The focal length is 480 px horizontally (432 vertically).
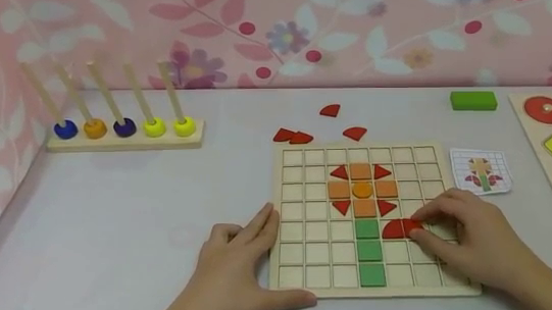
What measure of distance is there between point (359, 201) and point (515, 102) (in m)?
0.294

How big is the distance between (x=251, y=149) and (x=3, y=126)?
29.6cm

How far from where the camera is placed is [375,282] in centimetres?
52.9

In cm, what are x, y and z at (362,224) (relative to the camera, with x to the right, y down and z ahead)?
(10.1, 8.9, 57.2)

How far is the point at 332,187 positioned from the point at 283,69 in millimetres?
236

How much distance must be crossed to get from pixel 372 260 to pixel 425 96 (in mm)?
294

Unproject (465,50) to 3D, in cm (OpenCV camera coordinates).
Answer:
(28.1, -16.9, 67.7)

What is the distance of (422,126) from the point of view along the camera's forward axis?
2.160 feet

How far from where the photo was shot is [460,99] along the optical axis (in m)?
0.680

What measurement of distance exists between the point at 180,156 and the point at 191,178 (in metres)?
0.049

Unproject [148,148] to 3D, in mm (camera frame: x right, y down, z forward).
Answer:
(-178, -12, 682)

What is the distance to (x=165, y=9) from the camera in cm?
61.7

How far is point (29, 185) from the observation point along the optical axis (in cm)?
65.4

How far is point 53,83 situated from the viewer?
65.6cm

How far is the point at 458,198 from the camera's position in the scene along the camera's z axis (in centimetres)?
53.1

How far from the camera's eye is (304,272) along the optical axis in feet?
1.780

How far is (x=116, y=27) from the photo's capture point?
65.5 centimetres
